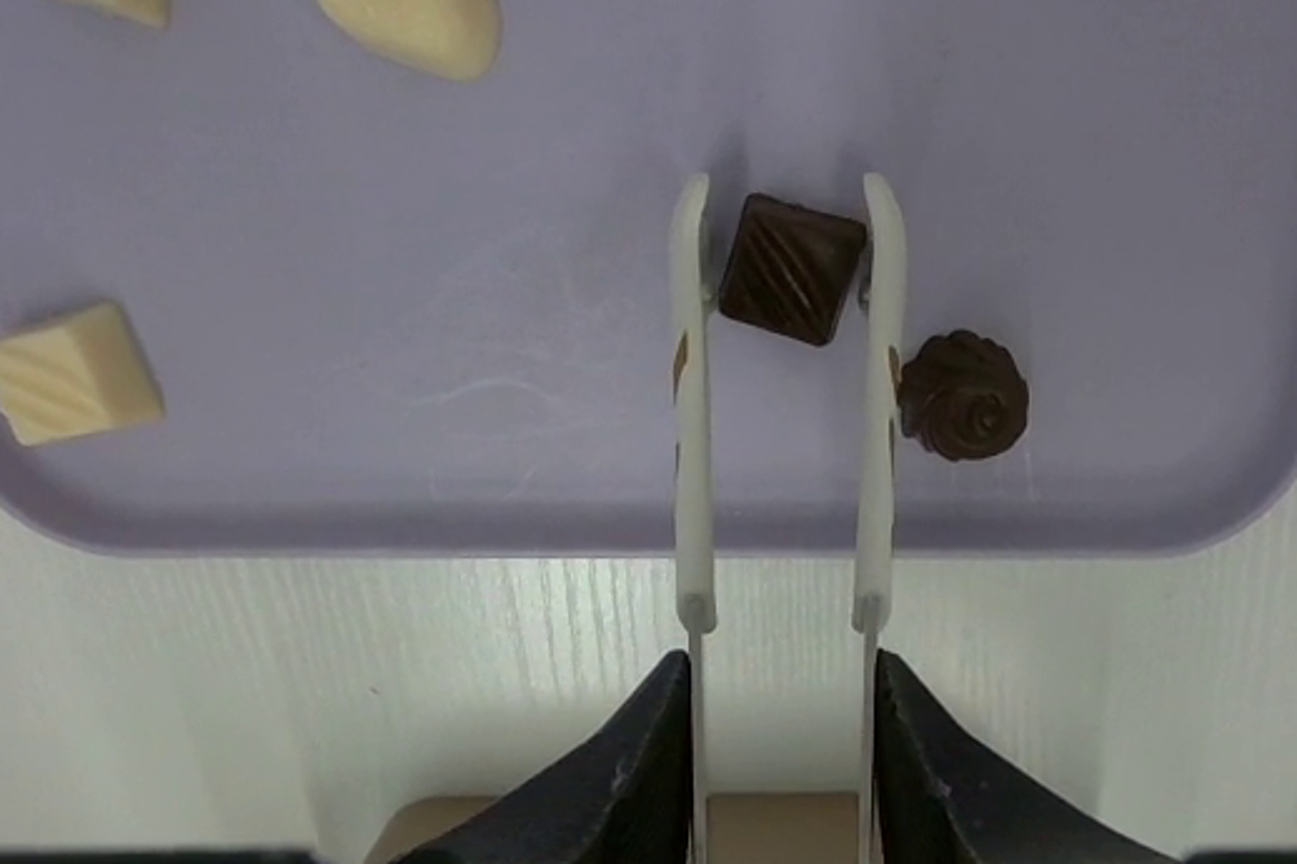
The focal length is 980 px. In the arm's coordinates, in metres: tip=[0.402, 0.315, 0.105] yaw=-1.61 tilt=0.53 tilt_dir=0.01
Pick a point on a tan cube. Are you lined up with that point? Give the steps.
Tan cube: pixel (73, 376)
Where the gripper would land: (794, 499)
Error right in the image ~ -0.155 m
Error up in the image ~ 0.033 m
Image right, in the arm's axes = (cos(yaw), sin(yaw)) = (cos(-1.61), sin(-1.61)) = (-0.039, -0.999)
Image up, in the arm's axes = (-sin(yaw), cos(yaw)) = (0.999, -0.039)
Move = error right * image right + error up * image up = -0.155 * (-0.039, -0.999) + 0.033 * (0.999, -0.039) = (0.039, 0.154) m
Goal = tip + move = (0.402, 0.315) + (0.039, 0.154) = (0.441, 0.469) m
Distance to move = sqrt(0.039**2 + 0.154**2) = 0.159 m
Lined up (within 0.02 m)? 0.159 >= 0.02, so no
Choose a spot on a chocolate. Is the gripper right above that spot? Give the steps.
Chocolate: pixel (962, 389)
Where the gripper would land: (794, 499)
Error right in the image ~ 0.036 m
Error up in the image ~ 0.029 m
Image right, in the arm's axes = (cos(yaw), sin(yaw)) = (cos(-1.61), sin(-1.61)) = (-0.039, -0.999)
Image up, in the arm's axes = (-sin(yaw), cos(yaw)) = (0.999, -0.039)
Move = error right * image right + error up * image up = 0.036 * (-0.039, -0.999) + 0.029 * (0.999, -0.039) = (0.028, -0.037) m
Goal = tip + move = (0.402, 0.315) + (0.028, -0.037) = (0.430, 0.278) m
Distance to move = sqrt(0.028**2 + (-0.037)**2) = 0.046 m
Lined up (within 0.02 m)? 0.046 >= 0.02, so no
